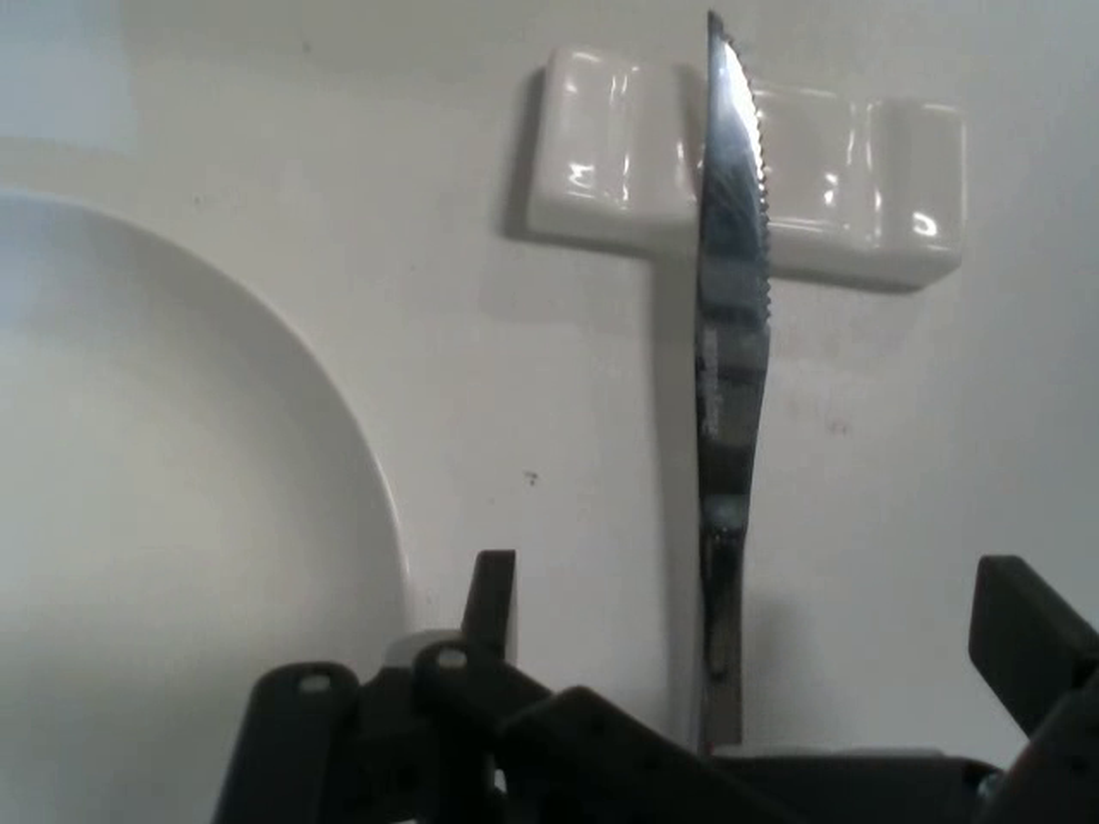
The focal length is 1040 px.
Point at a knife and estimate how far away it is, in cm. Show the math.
Location: (730, 290)
Edge pixels: (696, 381), (763, 381)
Size in the image = 763 - 696 = 67 px
Actual size: about 1.5 cm
Depth = focal length * actual size / size in the image = 1040 * 1.5 / 67 = 23.3 cm
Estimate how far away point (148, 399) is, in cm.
22.7
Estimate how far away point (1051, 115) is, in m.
0.265
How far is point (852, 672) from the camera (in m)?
0.244
